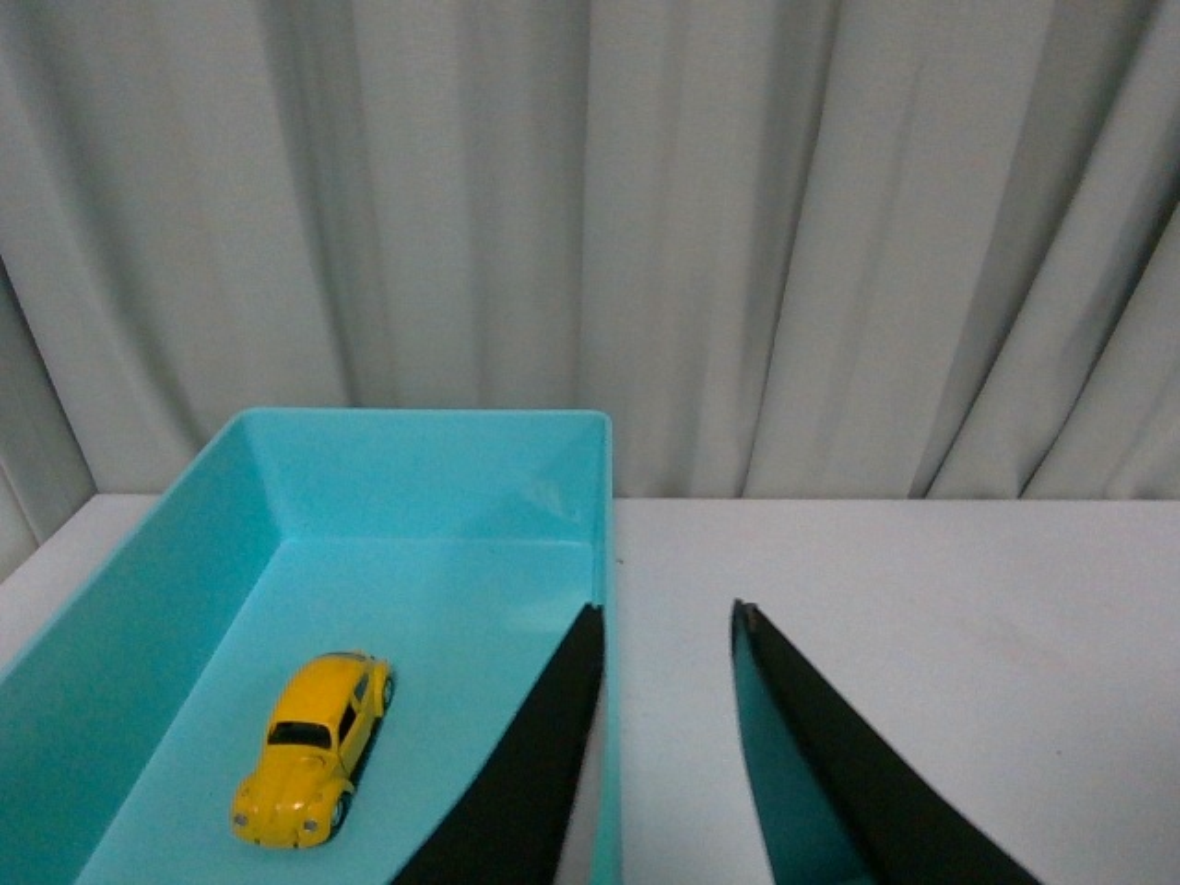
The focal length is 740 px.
**Question:** What is the distance between the camera and the teal box at (436,542)? Roughly is fine.
**Answer:** 51 cm.

**Question:** check: width of the toy at (292,802) < 3 cm? (Y/N)
**Answer:** N.

**Question:** From where this photo was taken, how far away is the toy at (292,802)? Roughly is fine.
**Answer:** 31 cm.

**Question:** Compute the real length of the toy at (292,802). Roughly is fine.
**Answer:** 9 cm.

